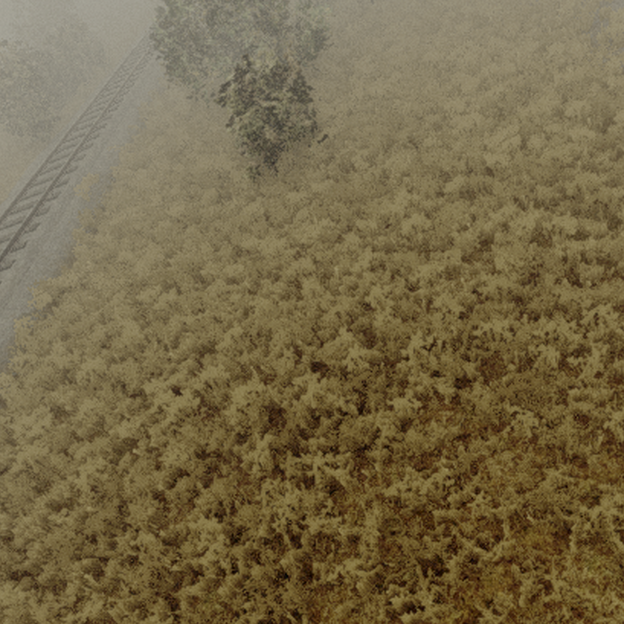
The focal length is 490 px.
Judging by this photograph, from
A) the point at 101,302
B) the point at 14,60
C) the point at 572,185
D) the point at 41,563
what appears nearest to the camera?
the point at 41,563

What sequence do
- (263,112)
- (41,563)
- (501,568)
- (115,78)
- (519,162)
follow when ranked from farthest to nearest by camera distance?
(115,78) > (263,112) > (519,162) > (41,563) > (501,568)

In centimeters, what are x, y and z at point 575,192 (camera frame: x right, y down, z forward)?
(512, -228, 912)

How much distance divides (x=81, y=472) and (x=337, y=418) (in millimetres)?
4427

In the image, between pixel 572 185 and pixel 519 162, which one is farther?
pixel 519 162

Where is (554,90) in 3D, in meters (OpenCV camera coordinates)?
(5.99, -5.40, 11.83)

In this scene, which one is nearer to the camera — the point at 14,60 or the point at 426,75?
the point at 426,75

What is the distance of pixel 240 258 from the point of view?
1231 cm

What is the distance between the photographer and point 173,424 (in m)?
9.41

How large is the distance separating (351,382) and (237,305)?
4026 millimetres

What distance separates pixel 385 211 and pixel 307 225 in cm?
209

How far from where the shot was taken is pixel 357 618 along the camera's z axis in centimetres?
574

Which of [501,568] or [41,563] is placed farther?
[41,563]

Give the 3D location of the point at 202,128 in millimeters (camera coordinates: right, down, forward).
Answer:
(-4064, -6910, 19747)

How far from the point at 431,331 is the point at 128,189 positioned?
1281 centimetres

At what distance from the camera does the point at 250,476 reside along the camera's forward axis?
24.8ft

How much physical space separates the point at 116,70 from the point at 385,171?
2424 centimetres

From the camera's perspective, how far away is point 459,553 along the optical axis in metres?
5.51

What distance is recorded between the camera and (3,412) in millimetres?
11219

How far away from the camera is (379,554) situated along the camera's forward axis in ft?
20.0

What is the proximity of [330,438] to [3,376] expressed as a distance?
8216 mm

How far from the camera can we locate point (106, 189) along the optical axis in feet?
61.1

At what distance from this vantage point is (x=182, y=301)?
11376mm
